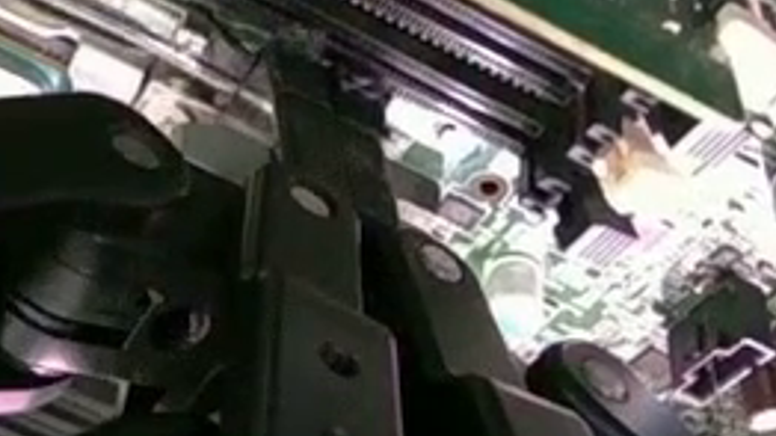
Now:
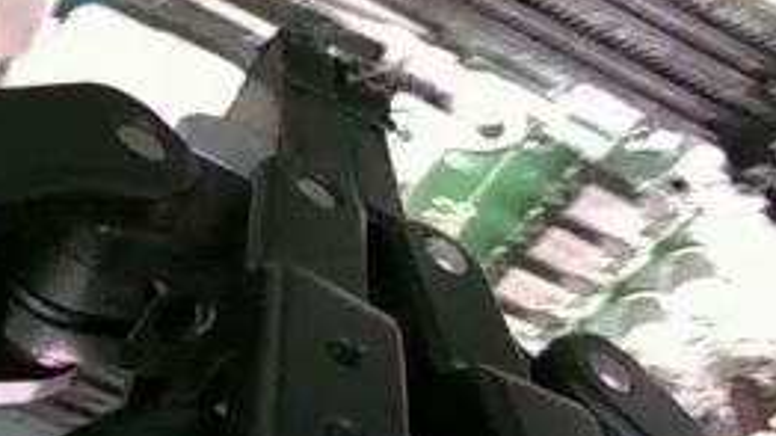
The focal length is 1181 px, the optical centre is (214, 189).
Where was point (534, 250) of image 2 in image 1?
hidden
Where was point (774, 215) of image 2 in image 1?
[563, 235]
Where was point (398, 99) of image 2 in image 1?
[154, 89]
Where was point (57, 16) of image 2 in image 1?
out of view
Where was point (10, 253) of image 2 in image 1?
on the gripper
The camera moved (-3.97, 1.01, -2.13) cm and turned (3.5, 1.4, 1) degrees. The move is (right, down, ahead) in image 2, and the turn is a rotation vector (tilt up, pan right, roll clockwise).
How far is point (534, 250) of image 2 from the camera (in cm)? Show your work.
In image 1: hidden, so can't triangulate
Estimated depth: about 19.1 cm
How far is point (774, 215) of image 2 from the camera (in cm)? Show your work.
In image 1: (563, 235)
Lens distortion: small
Corrected for the turn = (563, 235) rotated by (-3.5, -1.4, -1) degrees = (535, 301)
Disparity in x = 535 - 774 = -239 px
Pixels from centre = 535 - 214 = 321 px
Depth = (focal length * move right - pixels from centre * move ahead) / disparity = (1181 * (-3.97) - 321 * (-2.13)) / (-239) = (-4688.57 - (-683.73)) / (-239) = -4004.84 / (-239) = 16.8 cm
